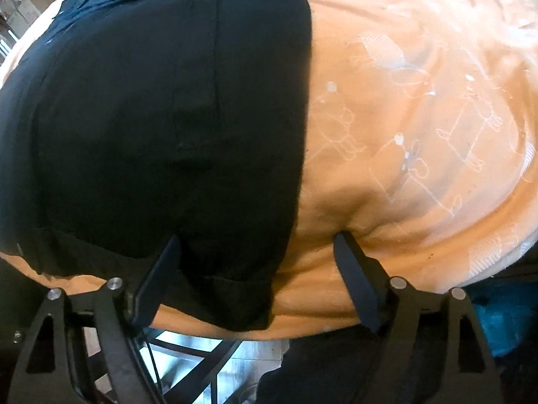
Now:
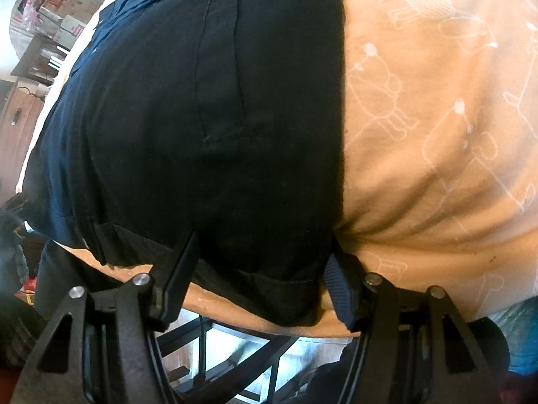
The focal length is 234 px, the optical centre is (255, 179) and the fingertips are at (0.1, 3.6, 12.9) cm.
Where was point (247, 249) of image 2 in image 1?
[209, 252]
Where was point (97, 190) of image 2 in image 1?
[41, 190]
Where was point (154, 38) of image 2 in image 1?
[125, 39]
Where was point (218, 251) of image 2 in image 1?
[190, 253]
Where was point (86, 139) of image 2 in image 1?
[35, 134]
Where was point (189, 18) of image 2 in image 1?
[165, 27]
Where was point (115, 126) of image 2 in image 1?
[73, 123]
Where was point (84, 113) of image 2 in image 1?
[37, 105]
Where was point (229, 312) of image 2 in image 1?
[177, 322]
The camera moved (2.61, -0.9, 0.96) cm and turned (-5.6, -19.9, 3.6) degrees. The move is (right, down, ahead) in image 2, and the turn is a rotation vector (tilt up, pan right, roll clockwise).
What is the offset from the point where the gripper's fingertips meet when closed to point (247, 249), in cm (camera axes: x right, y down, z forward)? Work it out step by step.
Same point in image 1: (209, 252)
Lens distortion: small
With the camera's turn undone = (209, 252) rotated by (5.6, 19.9, -3.6) degrees = (295, 227)
Parallax in x = 295 - 247 = 48 px
Pixels from centre = 295 - 255 = 40 px
Depth = (focal length · move right - pixels from centre · move ahead) / parallax = (234 · 2.61 - 40 · 0.96) / 48 = (610.74 - 38.4) / 48 = 572.34 / 48 = 11.9 cm
Right of the camera ≈ -0.5 cm
Down from the camera ≈ 3.7 cm
Offset = (right, down, depth) - fingertips = (-0.5, 3.7, 11.9) - (0.1, 3.6, 12.9) = (-0.6, 0.1, -1.0) cm
Is that point where the fingertips would close? yes
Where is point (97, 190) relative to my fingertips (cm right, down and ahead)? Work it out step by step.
Same point in image 1: (41, 190)
Lens distortion: too large to triangulate
Depth ≈ 20.1 cm
Right of the camera ≈ -16.3 cm
Down from the camera ≈ 1.1 cm
Offset = (right, down, depth) - fingertips = (-16.3, 1.1, 20.1) - (0.1, 3.6, 12.9) = (-16.4, -2.5, 7.2) cm
Is that point where the fingertips would close? no
